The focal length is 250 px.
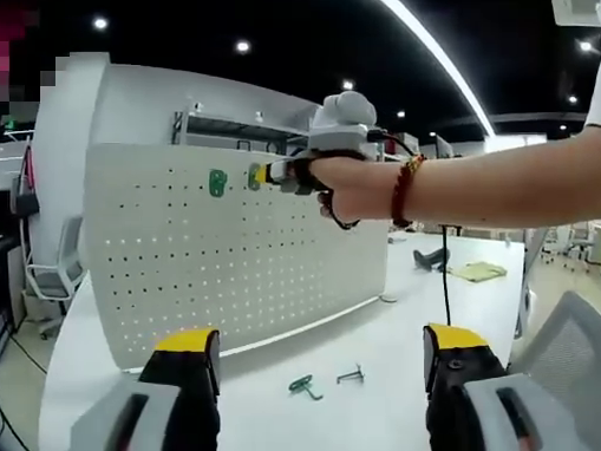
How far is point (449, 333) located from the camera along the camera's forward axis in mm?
90

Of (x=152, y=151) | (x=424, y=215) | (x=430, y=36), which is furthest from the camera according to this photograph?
(x=430, y=36)

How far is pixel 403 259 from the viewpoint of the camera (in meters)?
1.16

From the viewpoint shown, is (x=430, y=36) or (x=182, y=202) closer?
(x=182, y=202)

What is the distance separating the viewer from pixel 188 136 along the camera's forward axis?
2.48 metres

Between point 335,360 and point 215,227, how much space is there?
0.32 m

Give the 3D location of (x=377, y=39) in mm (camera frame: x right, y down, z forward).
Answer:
(905, -2272, 2328)

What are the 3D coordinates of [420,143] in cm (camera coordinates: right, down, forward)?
(289.4, -196.9, 529.7)

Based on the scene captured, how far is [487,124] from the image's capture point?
3565mm

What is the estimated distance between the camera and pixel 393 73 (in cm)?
311.9

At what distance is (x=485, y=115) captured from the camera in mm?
3203

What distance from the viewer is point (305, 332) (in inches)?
20.52

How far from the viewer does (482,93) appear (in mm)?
3057

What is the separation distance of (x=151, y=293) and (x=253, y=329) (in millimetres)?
208

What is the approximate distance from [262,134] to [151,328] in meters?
2.77

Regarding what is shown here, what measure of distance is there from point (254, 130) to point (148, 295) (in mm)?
2573

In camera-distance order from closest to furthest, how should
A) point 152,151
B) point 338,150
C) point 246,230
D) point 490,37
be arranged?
point 338,150, point 152,151, point 246,230, point 490,37

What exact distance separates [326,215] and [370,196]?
11.1 cm

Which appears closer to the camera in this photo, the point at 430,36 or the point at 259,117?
the point at 430,36

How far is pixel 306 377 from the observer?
34.4cm

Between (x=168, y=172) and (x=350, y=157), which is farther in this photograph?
(x=168, y=172)

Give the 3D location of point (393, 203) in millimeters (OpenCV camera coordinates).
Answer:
(76, -18, 194)

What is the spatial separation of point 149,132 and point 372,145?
108.52 inches
